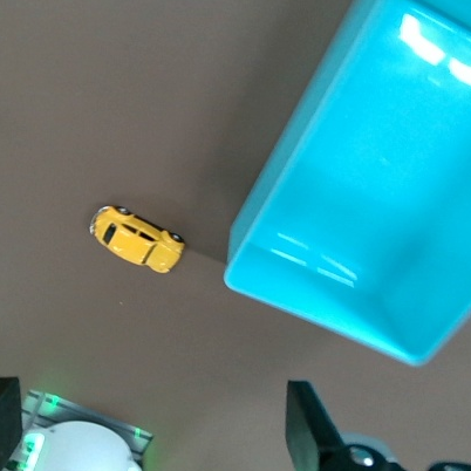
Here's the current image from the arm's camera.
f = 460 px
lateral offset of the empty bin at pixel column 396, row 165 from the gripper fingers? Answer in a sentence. Lining my fingers up with the empty bin takes a sideways move of 243mm right.
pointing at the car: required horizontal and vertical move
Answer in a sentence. Aligning the claw with the car in the gripper's frame takes 42mm left and 6mm up.
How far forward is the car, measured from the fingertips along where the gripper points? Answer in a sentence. The along-axis distance from the fingertips to the car works out to 344mm.
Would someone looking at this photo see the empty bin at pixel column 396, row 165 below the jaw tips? No.
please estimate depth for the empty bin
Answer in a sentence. The empty bin has a depth from the camera of 495mm.
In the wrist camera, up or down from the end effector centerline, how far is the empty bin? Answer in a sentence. To line the gripper up with the empty bin in its own frame, it must move 86mm up.
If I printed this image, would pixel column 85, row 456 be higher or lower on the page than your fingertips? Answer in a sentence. In the image, pixel column 85, row 456 appears lower than the fingertips.
